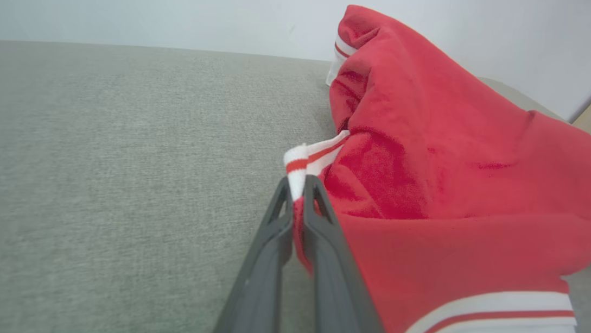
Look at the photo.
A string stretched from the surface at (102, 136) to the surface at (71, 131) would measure 2.1 centimeters.
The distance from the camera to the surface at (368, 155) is 15.6 centimeters.
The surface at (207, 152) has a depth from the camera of 18.0 centimeters.
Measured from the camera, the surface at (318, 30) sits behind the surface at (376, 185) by 38.3 centimeters.
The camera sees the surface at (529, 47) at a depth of 71.7 centimeters.
